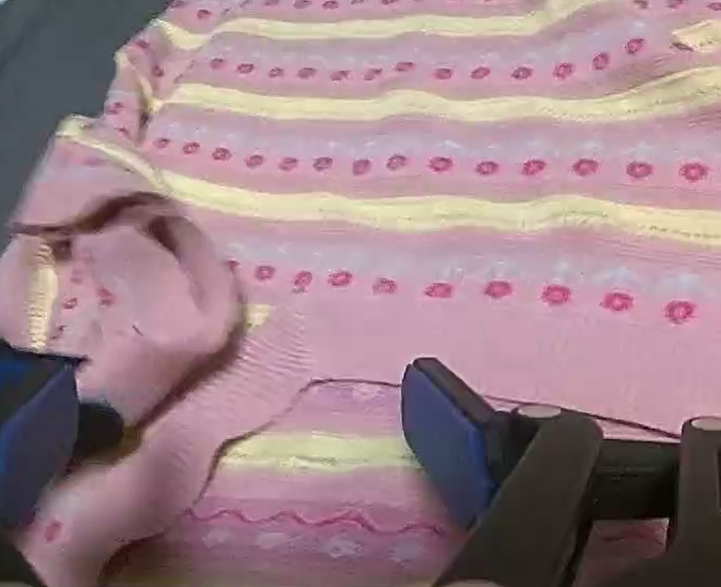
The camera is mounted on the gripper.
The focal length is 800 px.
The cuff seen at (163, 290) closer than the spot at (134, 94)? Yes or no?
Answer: Yes
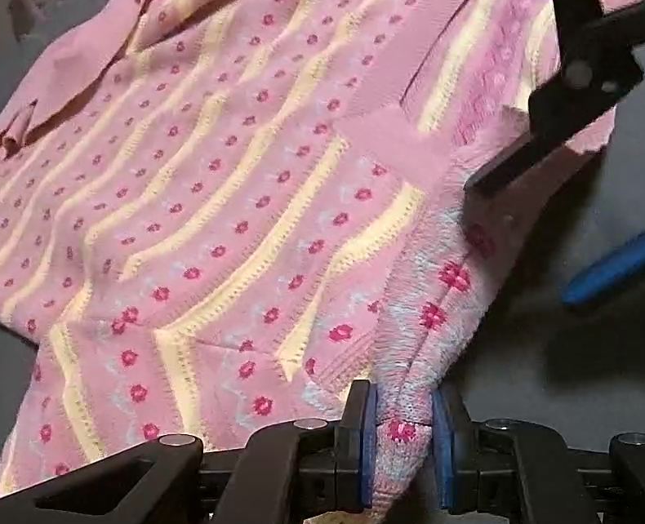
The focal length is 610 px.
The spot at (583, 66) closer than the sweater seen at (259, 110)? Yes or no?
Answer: Yes
